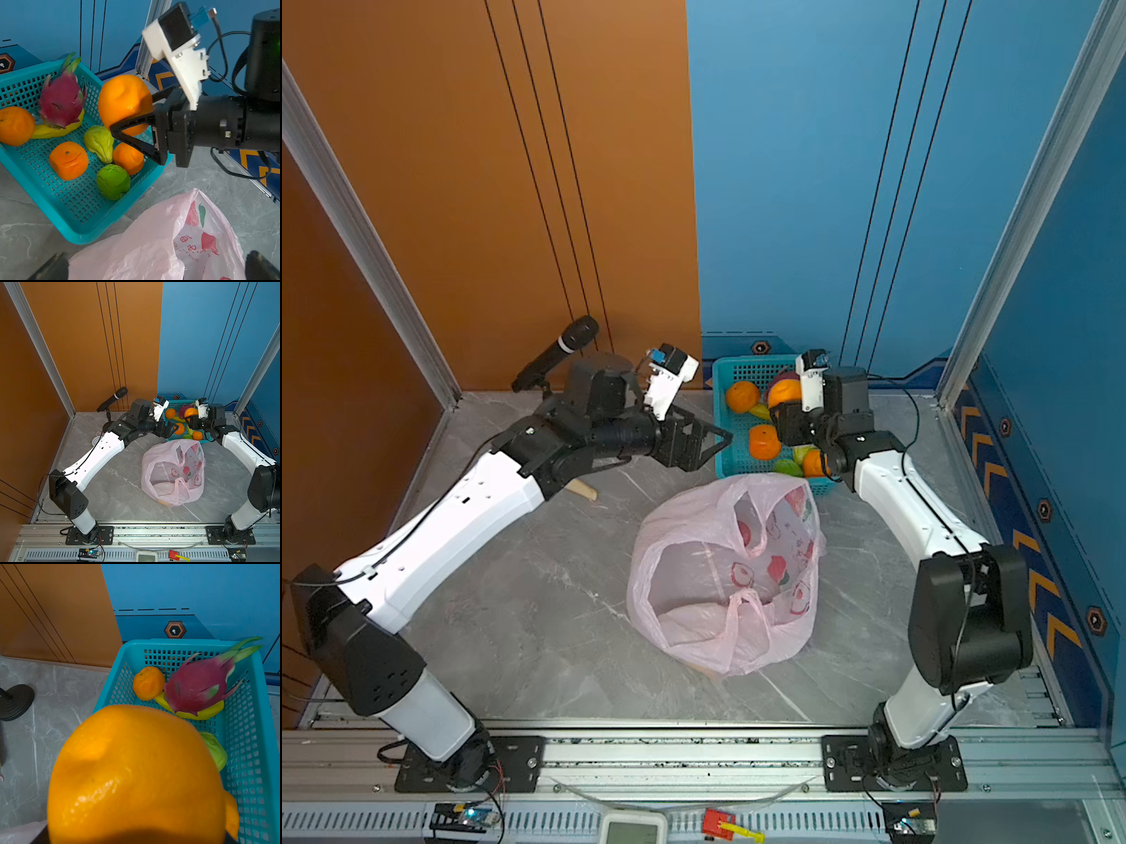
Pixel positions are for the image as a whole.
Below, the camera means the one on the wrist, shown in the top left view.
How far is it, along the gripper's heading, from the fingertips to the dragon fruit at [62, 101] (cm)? 34.4 cm
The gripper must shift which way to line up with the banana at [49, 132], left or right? left
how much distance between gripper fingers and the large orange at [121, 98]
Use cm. 18.3 cm
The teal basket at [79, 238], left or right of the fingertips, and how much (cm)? left: 11.3 cm
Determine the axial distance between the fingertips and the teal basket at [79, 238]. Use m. 0.145 m
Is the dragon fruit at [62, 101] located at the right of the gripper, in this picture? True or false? false
